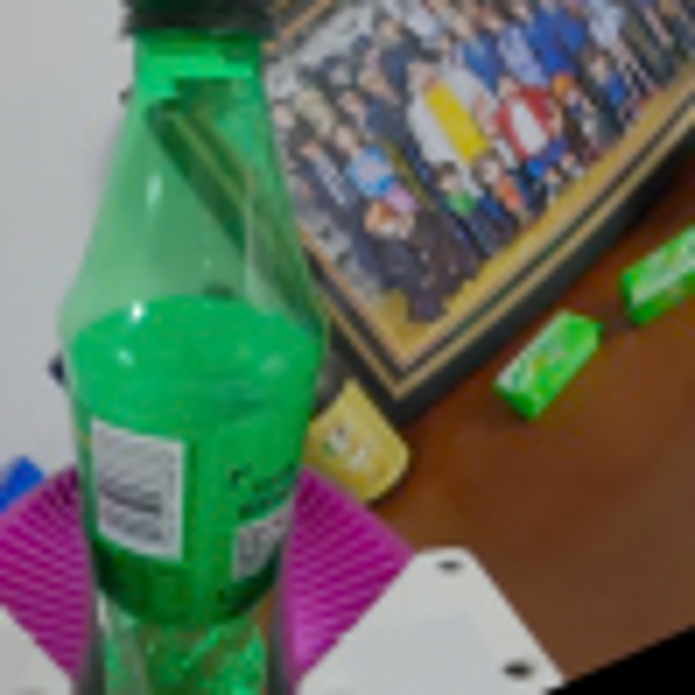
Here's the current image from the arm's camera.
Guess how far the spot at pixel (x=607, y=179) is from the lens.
496 mm
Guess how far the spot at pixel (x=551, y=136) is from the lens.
478 mm
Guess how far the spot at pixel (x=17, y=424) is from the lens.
540 mm
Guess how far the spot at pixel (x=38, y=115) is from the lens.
443 mm
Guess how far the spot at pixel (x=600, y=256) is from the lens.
509 mm
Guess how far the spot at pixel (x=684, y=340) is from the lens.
383 mm
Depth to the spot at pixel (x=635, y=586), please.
285 mm
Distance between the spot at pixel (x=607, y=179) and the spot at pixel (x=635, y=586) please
349 mm
